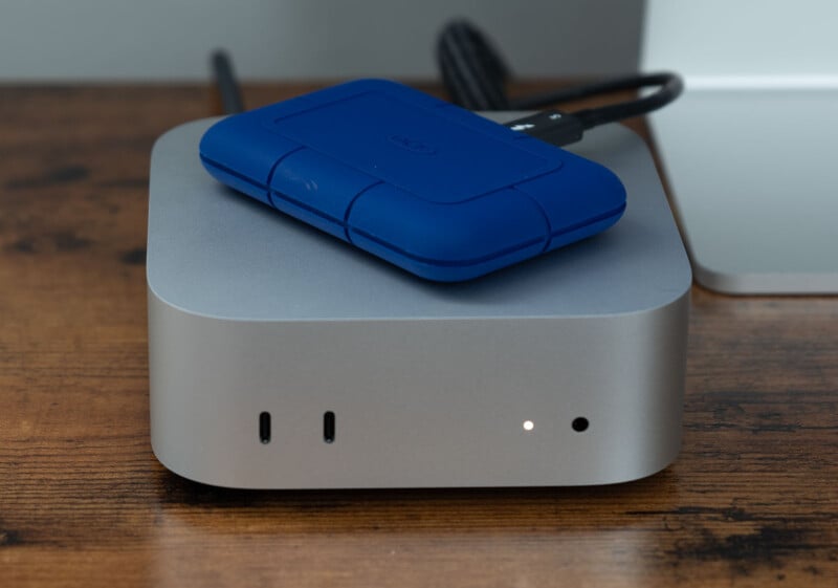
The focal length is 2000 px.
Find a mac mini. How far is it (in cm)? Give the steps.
Location: (408, 347)
Edge pixels: (152, 334), (684, 360)
Apparent size = √((684 - 152)² + (360 - 334)²) = 533 px
True size ≈ 12.3 cm
Depth = focal length × true size / apparent size = 2000 × 12.3 / 533 = 46.2 cm
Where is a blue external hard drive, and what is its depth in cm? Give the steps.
Location: (414, 177)
Edge pixels: (203, 136), (618, 218)
Apparent size = √((618 - 203)² + (218 - 136)²) = 423 px
True size ≈ 10.1 cm
Depth = focal length × true size / apparent size = 2000 × 10.1 / 423 = 47.8 cm
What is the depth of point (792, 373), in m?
0.541
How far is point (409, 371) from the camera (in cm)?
45.4
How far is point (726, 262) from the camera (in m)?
0.582
